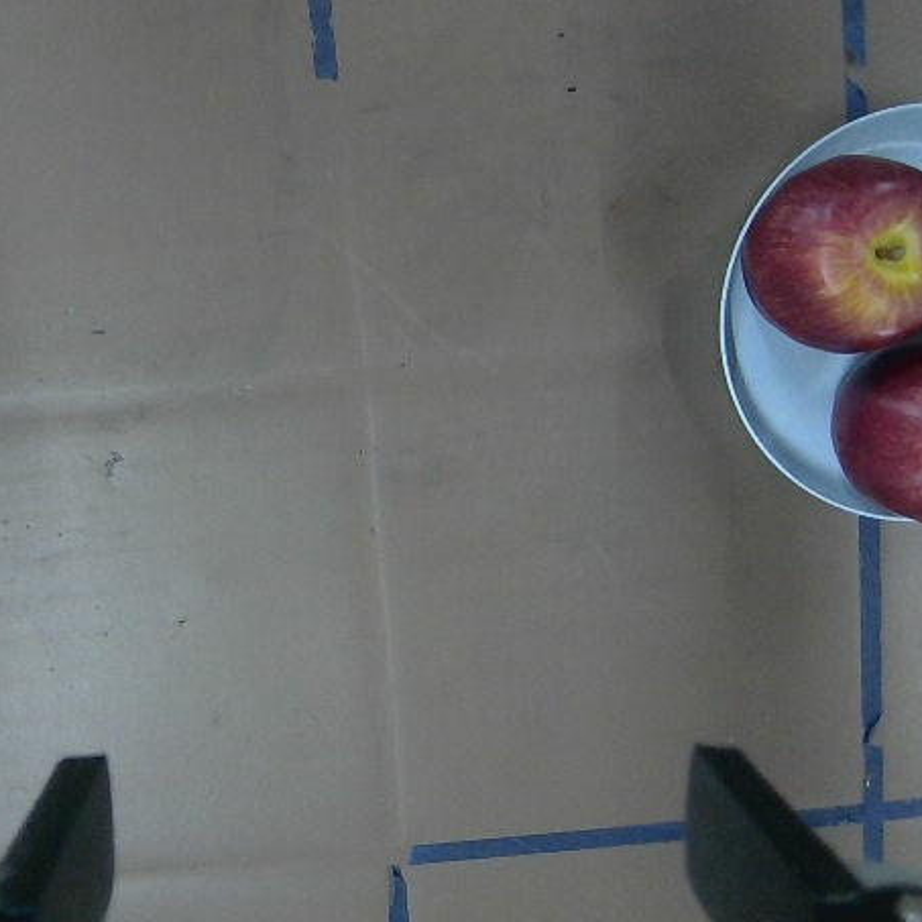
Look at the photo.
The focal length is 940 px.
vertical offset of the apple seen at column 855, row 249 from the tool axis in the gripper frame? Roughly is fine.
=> Up by 0.11 m.
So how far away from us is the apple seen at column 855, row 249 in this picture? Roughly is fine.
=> 0.36 m.
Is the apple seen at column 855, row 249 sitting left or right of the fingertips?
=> Right.
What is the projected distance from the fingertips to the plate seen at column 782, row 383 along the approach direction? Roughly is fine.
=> 0.27 m.
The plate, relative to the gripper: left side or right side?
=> Right.
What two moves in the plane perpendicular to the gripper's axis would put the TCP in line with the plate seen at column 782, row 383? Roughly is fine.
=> Right by 0.19 m and up by 0.06 m.
